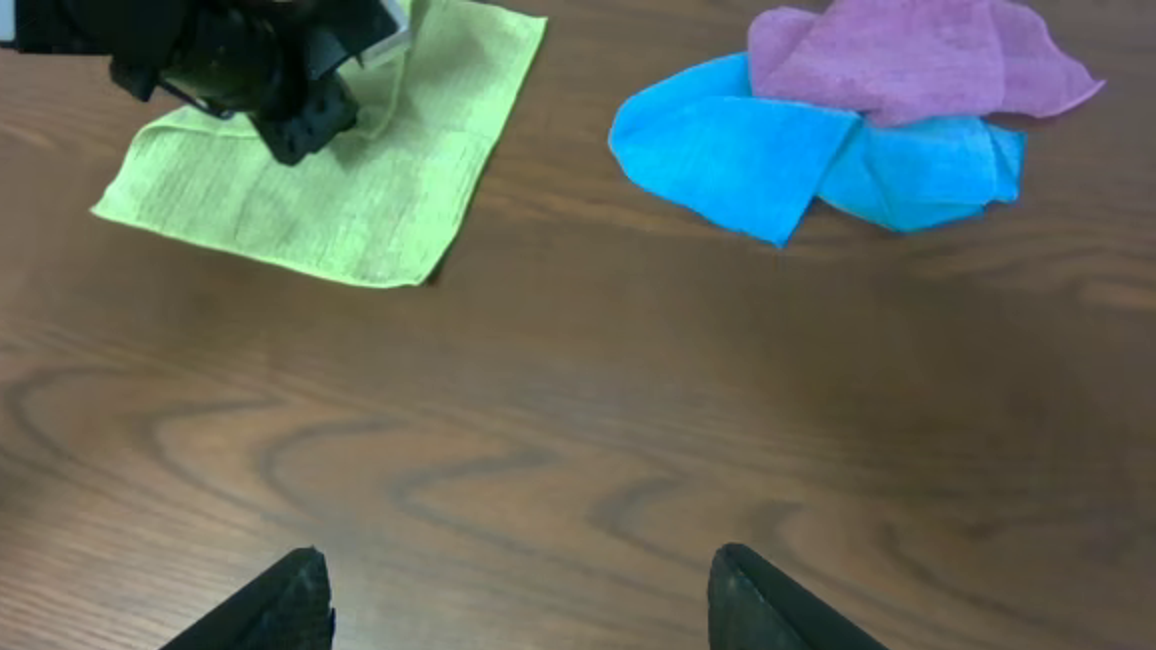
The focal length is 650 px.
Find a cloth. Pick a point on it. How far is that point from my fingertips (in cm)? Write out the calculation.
Where the fingertips would meet: at (508, 595), depth ≈ 9.5 cm
Cloth: at (905, 61), depth ≈ 47.9 cm
Forward = object depth - fingertip depth = 47.9 - 9.5 = 38.4 cm
Right of the fingertips ≈ 29.5 cm
Down from the fingertips ≈ -25.6 cm
Distance = √(forward² + right² + down²) = √(38.4² + 29.5² + (-25.6)²) = 54.8 cm
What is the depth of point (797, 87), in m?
0.484
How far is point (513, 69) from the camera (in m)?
0.556
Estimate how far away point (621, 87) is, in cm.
54.2
